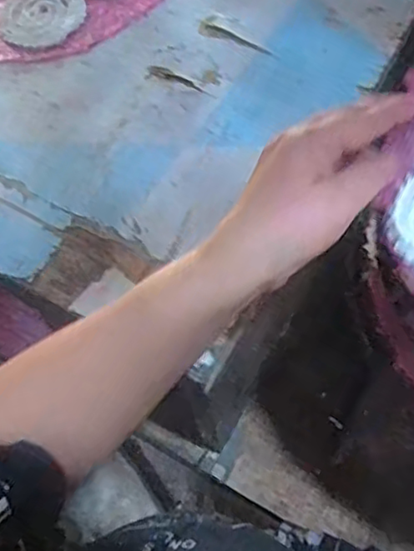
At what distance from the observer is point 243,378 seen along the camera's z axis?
2.131 ft

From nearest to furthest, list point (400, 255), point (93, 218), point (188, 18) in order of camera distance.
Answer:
point (400, 255), point (93, 218), point (188, 18)

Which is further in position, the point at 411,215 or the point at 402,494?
the point at 402,494

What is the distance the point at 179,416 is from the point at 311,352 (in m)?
0.151

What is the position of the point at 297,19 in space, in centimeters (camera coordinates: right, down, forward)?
(8.6, -24.4, 56.7)

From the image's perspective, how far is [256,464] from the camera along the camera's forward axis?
630mm

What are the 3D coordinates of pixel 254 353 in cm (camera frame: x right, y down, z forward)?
(5.1, 8.0, 65.1)

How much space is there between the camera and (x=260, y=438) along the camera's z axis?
63.8cm

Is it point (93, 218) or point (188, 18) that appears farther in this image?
point (188, 18)

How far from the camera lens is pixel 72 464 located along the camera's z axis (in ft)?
1.111

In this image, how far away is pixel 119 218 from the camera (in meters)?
0.486

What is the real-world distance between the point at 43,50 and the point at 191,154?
0.618 feet

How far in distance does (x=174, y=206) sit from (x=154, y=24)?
0.681 ft

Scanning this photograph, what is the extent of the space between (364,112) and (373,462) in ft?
1.320

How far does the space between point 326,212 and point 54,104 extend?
33.4cm

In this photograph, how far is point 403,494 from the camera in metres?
0.599

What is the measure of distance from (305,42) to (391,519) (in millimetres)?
457

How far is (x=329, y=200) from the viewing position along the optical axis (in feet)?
0.985

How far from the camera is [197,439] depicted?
63.5 centimetres

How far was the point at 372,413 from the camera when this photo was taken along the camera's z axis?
628 mm

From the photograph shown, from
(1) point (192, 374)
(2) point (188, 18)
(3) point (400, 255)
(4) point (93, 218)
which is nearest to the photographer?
(3) point (400, 255)

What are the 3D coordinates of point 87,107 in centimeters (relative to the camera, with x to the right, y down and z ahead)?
(-10.5, -14.9, 54.1)

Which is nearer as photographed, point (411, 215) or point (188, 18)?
point (411, 215)
